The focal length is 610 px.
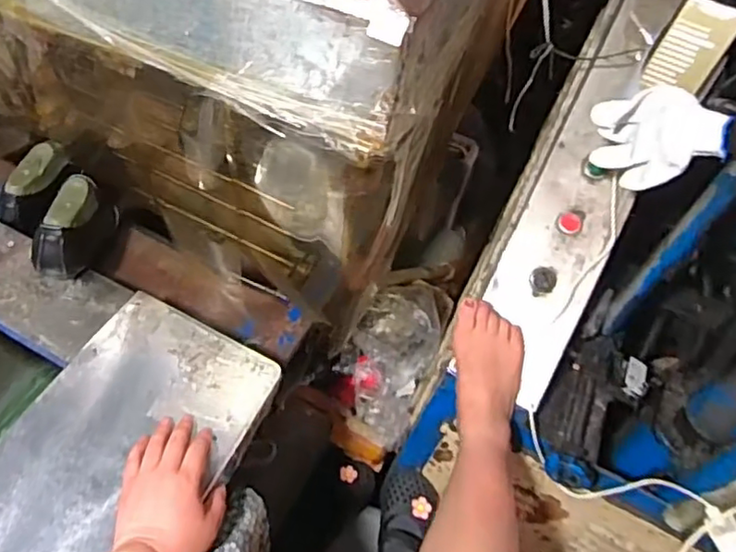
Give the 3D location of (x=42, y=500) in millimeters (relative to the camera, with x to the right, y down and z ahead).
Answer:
(-334, 229, 610)

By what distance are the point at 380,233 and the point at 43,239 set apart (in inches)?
17.03

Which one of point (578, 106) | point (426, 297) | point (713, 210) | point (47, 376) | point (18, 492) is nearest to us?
point (18, 492)

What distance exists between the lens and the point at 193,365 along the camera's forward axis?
29.05 inches

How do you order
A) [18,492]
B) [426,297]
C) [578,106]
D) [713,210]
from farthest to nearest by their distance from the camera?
[426,297], [578,106], [713,210], [18,492]

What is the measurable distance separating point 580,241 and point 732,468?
0.328 m

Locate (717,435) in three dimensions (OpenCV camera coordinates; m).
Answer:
(0.435, 0.194, 0.934)

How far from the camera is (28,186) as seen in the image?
82.4cm

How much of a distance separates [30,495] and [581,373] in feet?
2.628

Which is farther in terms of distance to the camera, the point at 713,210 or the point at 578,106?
the point at 578,106

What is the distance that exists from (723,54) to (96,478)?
0.900m

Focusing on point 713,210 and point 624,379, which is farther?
point 624,379

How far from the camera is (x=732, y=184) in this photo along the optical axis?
0.830 metres

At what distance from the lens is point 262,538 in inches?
28.63

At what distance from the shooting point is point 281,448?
1.148 metres

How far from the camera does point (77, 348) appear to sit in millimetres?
725

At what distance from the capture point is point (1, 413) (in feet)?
2.182

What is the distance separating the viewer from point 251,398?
728 mm

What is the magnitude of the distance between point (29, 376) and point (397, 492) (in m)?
0.715

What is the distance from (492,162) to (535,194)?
965 mm

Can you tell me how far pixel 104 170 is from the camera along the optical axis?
1.025 metres

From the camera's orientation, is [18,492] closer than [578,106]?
Yes

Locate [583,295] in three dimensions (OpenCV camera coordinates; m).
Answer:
(0.291, 0.019, 0.954)
